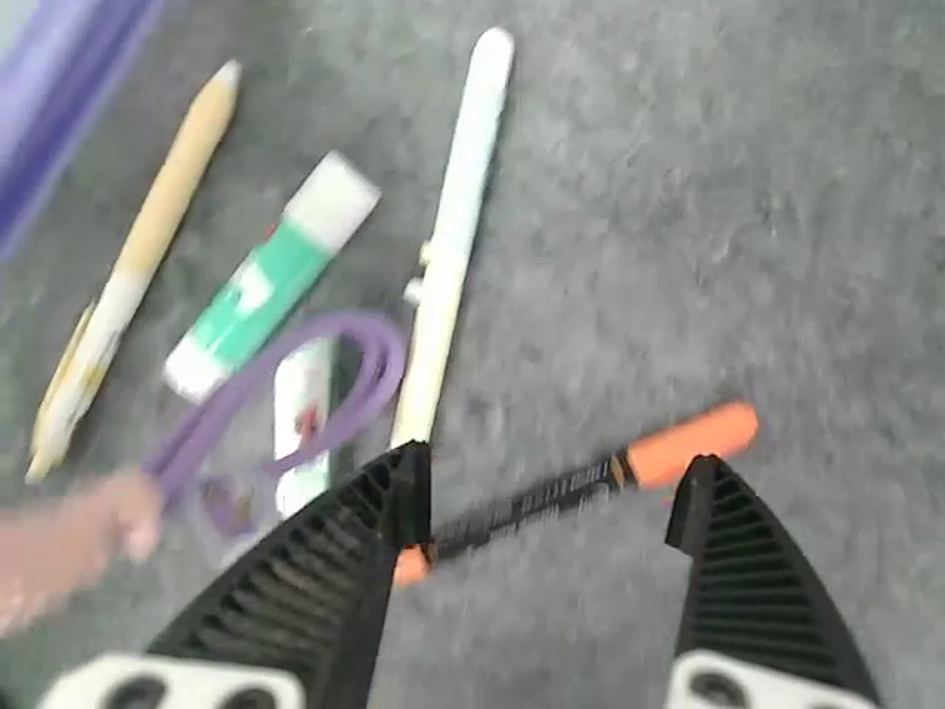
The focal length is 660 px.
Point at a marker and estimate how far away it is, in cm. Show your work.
Location: (93, 343)
Opposite edges: (26, 479), (234, 61)
Apparent size = √((234 - 26)² + (479 - 61)²) = 467 px
Real size ≈ 15.5 cm
Distance = focal length × real size / apparent size = 660 × 15.5 / 467 = 21.9 cm
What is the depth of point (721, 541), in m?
0.101
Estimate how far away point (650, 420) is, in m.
0.219
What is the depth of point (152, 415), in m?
0.222
